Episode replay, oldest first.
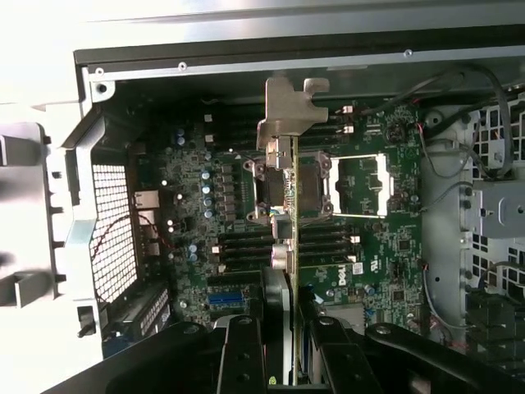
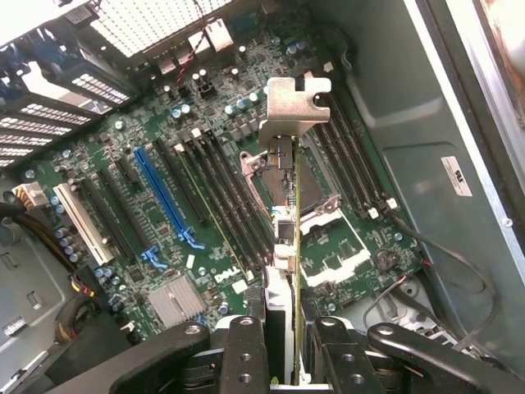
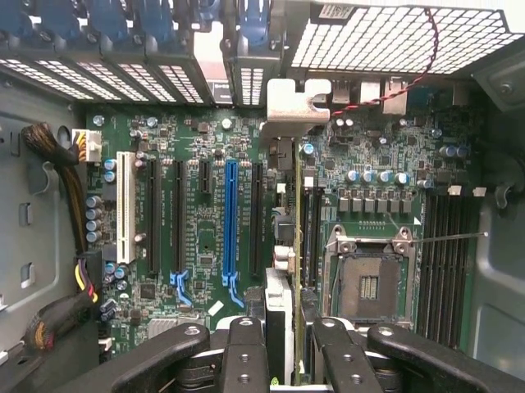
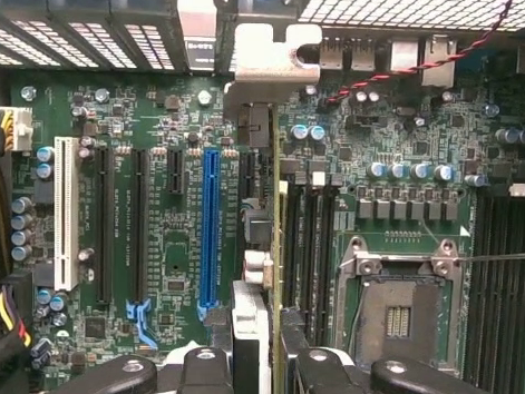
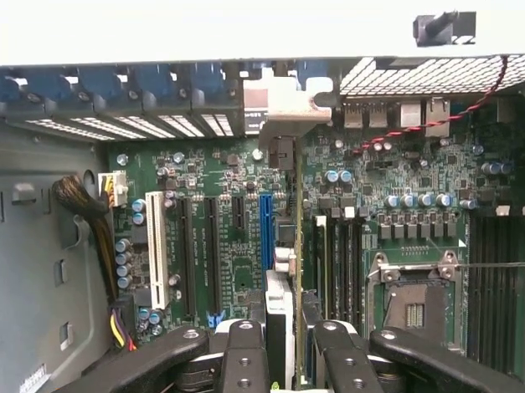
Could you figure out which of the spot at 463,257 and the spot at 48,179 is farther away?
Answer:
spot at 463,257
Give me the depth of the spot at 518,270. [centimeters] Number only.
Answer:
26.1
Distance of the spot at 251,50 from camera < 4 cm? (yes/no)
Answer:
No
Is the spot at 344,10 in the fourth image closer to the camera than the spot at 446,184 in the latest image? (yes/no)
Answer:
Yes
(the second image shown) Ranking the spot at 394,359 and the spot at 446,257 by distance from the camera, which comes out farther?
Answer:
spot at 446,257
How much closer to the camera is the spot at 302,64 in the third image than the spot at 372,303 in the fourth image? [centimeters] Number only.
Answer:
5.7
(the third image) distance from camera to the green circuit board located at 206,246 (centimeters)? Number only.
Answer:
26.0
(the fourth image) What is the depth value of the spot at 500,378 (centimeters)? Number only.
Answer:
28.2
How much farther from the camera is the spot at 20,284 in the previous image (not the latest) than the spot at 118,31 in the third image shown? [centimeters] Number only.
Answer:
9.2
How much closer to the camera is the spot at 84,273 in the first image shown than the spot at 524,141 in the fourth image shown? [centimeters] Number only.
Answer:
6.3
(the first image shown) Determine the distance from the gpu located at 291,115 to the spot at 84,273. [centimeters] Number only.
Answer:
16.5
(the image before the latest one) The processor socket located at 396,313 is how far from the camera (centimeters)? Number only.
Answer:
27.2
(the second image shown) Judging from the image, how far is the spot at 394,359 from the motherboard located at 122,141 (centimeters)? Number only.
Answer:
29.6
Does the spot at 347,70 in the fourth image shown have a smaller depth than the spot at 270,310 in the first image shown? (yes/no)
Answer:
No
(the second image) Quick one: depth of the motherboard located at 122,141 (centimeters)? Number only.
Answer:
31.1
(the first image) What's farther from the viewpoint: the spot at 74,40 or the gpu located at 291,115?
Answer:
spot at 74,40
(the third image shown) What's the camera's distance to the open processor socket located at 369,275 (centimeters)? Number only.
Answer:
26.5
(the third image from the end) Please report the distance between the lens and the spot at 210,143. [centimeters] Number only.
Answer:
25.6
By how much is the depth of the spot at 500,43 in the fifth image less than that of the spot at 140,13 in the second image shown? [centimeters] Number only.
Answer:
11.8
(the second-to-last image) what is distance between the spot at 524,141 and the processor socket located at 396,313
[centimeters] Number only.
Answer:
12.6
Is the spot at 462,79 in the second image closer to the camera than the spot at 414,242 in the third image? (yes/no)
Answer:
Yes
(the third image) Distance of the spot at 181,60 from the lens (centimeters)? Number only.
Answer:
15.2
